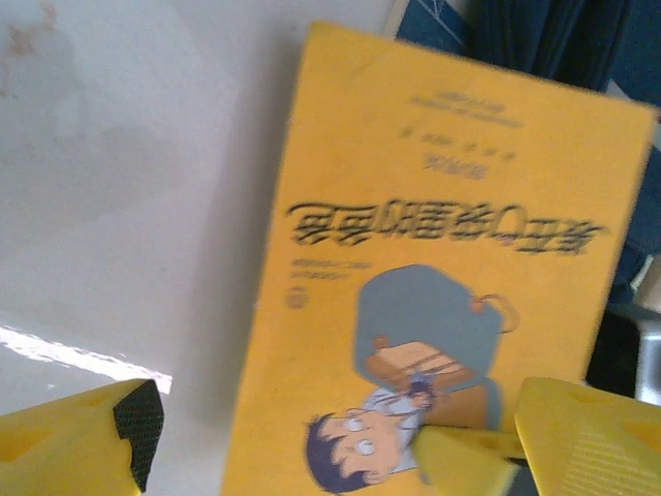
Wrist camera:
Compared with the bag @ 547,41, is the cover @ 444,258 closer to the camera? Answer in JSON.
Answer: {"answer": true}
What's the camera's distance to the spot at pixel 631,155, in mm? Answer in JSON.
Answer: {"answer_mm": 161}
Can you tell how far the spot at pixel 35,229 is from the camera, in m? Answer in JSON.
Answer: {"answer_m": 0.136}
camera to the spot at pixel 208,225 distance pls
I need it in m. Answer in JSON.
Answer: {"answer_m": 0.170}
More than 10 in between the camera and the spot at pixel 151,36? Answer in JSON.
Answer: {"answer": false}
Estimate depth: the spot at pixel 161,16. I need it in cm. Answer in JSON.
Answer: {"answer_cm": 13.6}
